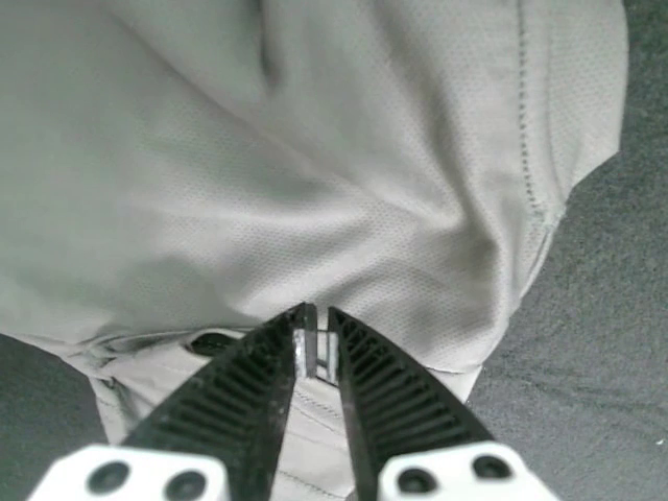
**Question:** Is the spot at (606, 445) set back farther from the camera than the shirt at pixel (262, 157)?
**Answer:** Yes.

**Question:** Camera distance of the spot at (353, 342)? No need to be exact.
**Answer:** Approx. 112 millimeters.

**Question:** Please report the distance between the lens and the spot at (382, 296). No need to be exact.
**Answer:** Approx. 162 millimeters.

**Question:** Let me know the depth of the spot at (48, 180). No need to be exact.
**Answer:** Approx. 160 millimeters.

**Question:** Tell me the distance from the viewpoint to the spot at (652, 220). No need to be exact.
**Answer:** Approx. 161 millimeters.

